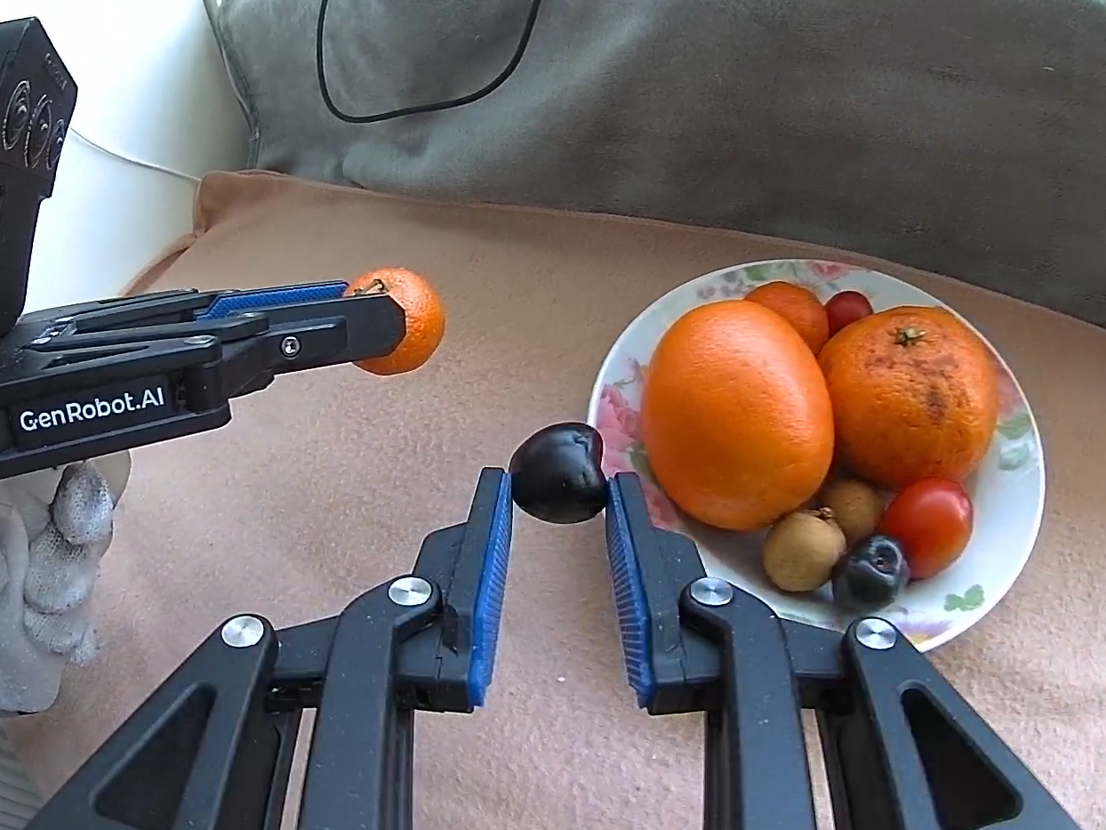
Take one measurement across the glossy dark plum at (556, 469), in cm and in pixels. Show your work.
Actual size ≈ 2.3 cm
Edges: (553, 424), (561, 524)
Apparent size = √((561 − 553)² + (524 − 424)²) = 100 px
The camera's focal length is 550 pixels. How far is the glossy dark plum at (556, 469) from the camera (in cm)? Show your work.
Distance = focal length × actual size ÷ apparent size = 550 × 2.3 ÷ 100 = 12.7 cm
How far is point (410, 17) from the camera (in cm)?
26.2
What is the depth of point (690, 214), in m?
0.279
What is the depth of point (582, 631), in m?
0.165
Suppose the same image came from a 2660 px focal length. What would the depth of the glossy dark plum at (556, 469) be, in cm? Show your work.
Distance = focal length × actual size ÷ apparent size = 2660 × 2.3 ÷ 100 = 61.2 cm
